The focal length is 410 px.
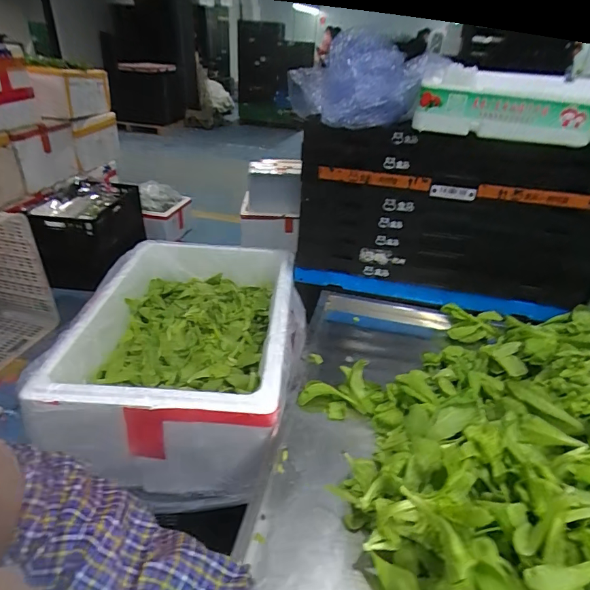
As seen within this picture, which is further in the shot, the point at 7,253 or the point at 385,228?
the point at 7,253

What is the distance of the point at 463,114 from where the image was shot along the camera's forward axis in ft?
2.24

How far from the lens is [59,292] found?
2164 mm

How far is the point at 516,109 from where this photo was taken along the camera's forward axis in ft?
2.16

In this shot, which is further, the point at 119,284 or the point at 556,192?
the point at 119,284

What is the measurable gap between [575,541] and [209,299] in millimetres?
809

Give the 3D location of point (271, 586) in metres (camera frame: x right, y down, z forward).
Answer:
(-0.027, 0.331, 0.467)

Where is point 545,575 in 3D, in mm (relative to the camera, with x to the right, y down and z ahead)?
(197, 220, 323)

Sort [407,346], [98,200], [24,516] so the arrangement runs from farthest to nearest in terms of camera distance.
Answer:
[98,200] > [407,346] > [24,516]

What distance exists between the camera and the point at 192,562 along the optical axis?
0.32 meters

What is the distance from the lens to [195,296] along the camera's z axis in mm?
1023

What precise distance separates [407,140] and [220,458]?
0.65 meters

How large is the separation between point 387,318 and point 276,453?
0.43 m

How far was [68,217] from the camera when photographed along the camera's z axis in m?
2.25

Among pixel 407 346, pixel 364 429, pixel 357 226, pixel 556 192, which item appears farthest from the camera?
pixel 407 346

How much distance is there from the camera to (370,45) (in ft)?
2.57

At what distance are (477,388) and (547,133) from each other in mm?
428

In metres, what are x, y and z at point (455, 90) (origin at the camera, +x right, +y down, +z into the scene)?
(0.256, -0.326, 0.654)

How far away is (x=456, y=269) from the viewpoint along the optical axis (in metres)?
0.84

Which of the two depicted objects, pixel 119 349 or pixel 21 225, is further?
pixel 21 225

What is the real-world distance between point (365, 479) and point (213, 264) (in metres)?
0.75

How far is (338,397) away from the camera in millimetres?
690

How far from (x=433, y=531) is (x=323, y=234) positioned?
1.984ft
